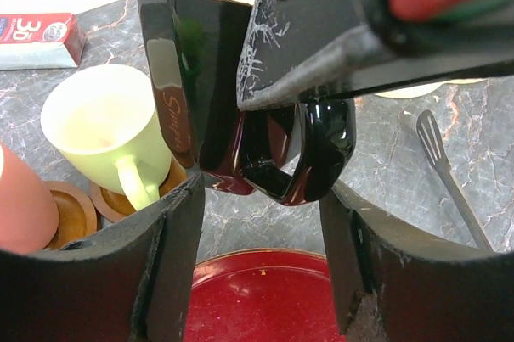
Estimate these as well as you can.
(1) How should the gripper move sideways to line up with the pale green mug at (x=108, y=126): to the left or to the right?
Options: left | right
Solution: left
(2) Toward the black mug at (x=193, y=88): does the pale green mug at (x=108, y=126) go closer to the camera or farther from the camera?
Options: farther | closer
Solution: closer
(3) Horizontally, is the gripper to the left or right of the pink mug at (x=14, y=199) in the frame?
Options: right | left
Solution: right
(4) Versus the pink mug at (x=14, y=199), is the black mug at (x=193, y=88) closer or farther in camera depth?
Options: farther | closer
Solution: closer
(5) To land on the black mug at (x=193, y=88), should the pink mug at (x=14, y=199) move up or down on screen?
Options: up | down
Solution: up
